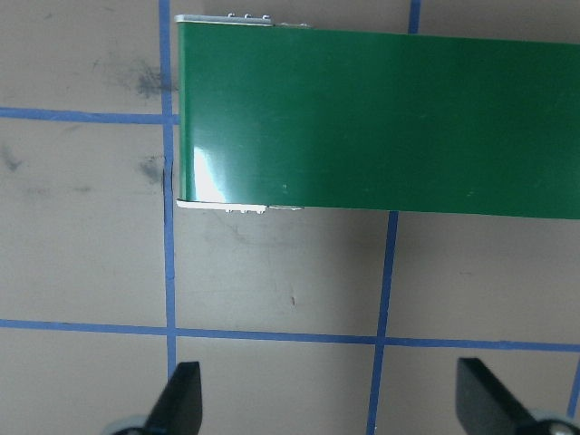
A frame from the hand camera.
Question: Is the camera more than 900 millimetres away from pixel (5,38)? Answer yes or no.
Answer: No.

Question: Say the depth of pixel (247,93).
Answer: About 359 millimetres.

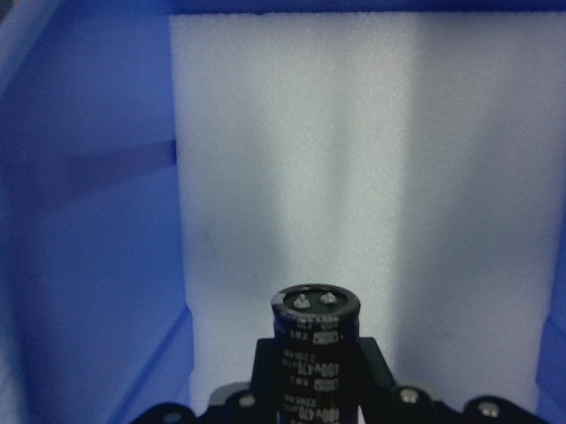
Question: Is the camera more than 130 millimetres away from pixel (337,224)? Answer yes or no.
Answer: Yes.

Question: Say the depth of pixel (226,156).
Answer: About 205 millimetres.

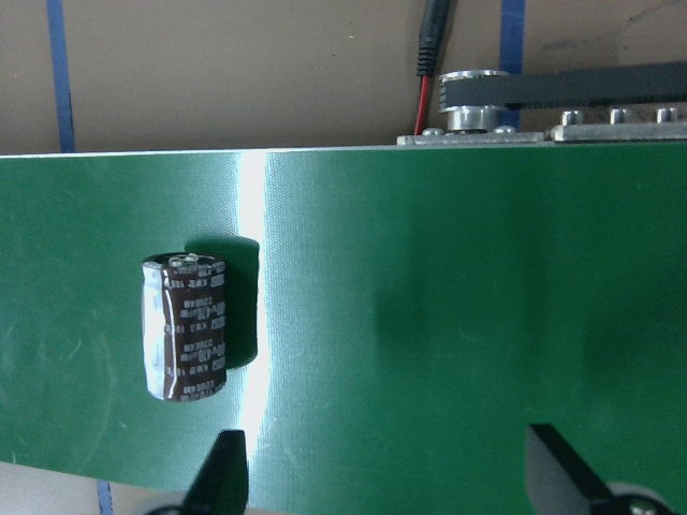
Question: Is the camera more than 140 millimetres away from pixel (301,471)? Answer yes or no.
Answer: Yes.

Question: Say the depth of pixel (407,261).
Answer: About 182 millimetres.

